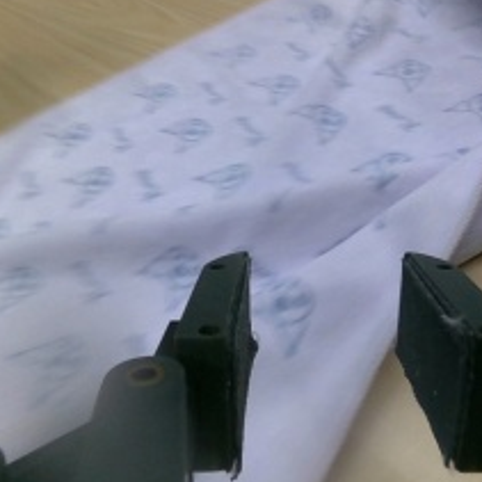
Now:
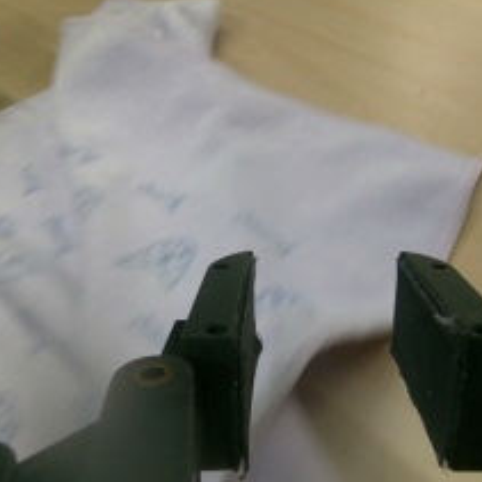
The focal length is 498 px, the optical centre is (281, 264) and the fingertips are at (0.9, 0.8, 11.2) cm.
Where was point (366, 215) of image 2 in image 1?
[383, 217]
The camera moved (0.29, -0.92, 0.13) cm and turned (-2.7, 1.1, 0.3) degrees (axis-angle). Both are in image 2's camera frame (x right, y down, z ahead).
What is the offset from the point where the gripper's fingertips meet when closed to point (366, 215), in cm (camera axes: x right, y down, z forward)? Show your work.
In image 1: (383, 217)
Lens distortion: small
With the camera's turn undone = (383, 217) rotated by (2.7, -1.1, -0.3) degrees = (373, 193)
Disparity in y = 193 − 215 = -22 px
Pixels from centre = 193 − 264 = -71 px
Depth = (focal length × move down − pixels from centre × move ahead) ÷ disparity = (498 × (-0.92) − (-71) × 0.13) ÷ (-22) = (-458.16 − (-9.23)) ÷ (-22) = -448.93 ÷ (-22) = 20.4 cm
Right of the camera = (x − centre x) × depth ÷ focal length = (366 − 281) × 20.4 ÷ 498 = 3.5 cm
Down from the camera = (y − centre y) × depth ÷ focal length = (215 − 264) × 20.4 ÷ 498 = -2.0 cm
Offset = (right, down, depth) − fingertips = (3.5, -2.0, 20.4) − (0.9, 0.8, 11.2) = (2.6, -2.8, 9.2) cm
Between the fingers? no
